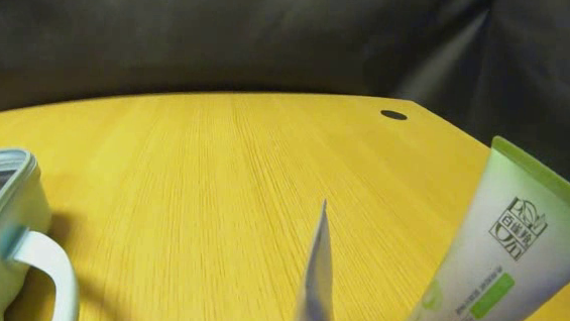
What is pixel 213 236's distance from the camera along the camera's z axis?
0.798 ft

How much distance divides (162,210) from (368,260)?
18.1 centimetres

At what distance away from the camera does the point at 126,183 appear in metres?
0.307

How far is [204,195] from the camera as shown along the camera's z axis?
29.7cm

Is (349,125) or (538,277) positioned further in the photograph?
(349,125)

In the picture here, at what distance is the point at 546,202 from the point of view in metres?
0.068

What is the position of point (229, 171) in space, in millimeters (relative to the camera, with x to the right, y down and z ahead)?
(-60, 12, 343)

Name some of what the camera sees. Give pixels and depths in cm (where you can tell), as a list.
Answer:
- small pale tube (314, 298)
- larger tube (501, 263): 8.0 cm
- wooden table (213, 187): 31.0 cm

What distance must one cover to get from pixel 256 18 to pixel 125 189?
43.6cm

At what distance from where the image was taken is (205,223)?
257mm

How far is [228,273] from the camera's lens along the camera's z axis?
208 mm

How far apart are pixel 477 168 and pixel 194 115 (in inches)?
17.36

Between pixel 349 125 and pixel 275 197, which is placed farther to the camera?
pixel 349 125

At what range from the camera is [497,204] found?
0.085 m

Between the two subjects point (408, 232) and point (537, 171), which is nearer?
point (537, 171)

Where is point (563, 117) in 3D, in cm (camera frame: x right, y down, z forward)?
(67.3, -15.4, 57.2)

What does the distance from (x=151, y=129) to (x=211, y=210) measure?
0.231m

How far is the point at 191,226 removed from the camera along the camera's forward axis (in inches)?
9.92
